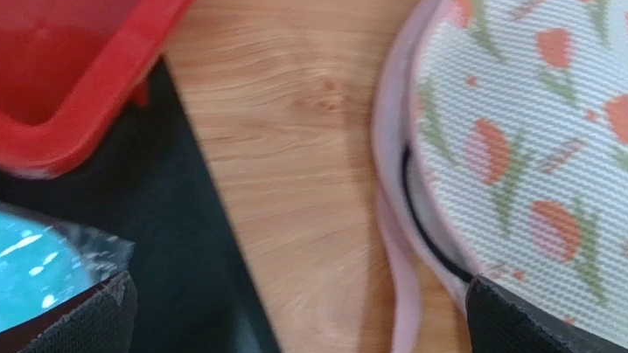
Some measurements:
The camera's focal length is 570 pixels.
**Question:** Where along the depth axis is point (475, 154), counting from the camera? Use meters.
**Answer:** 0.263m

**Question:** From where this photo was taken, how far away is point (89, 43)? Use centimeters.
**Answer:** 26.2cm

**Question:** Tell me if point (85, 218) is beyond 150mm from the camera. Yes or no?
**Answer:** yes

